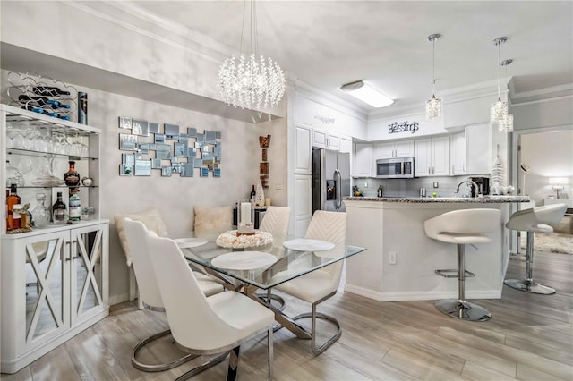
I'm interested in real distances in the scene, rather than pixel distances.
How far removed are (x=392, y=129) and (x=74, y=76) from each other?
5.21 metres

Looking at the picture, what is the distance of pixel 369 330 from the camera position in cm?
228

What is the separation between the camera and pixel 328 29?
2873 millimetres

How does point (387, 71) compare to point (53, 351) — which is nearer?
point (53, 351)

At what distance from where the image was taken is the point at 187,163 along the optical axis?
356cm

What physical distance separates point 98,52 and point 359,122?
461 centimetres

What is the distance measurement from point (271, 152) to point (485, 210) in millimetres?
2732

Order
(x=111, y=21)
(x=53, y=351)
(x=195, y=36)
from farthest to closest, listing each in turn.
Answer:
(x=195, y=36) > (x=111, y=21) > (x=53, y=351)

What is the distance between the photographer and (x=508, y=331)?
7.34 feet

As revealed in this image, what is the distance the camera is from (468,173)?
4738 mm

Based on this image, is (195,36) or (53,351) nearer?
(53,351)

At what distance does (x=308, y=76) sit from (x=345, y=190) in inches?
77.7

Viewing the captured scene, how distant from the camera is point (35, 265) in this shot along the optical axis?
197 centimetres

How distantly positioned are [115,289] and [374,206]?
2790 millimetres

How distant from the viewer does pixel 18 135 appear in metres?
2.11

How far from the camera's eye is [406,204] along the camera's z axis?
2.88 metres

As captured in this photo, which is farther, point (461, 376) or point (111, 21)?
point (111, 21)

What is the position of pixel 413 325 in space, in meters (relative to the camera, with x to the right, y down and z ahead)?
(1.05, 1.11, 2.36)

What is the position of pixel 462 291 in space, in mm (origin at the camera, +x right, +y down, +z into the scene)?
(1613, 923, 2615)

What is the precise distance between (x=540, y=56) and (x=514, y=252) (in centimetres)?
307

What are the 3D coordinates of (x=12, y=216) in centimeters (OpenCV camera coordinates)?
(-183, 18, 191)

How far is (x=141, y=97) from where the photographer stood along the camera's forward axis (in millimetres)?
3092

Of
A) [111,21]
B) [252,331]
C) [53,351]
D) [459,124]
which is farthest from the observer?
[459,124]
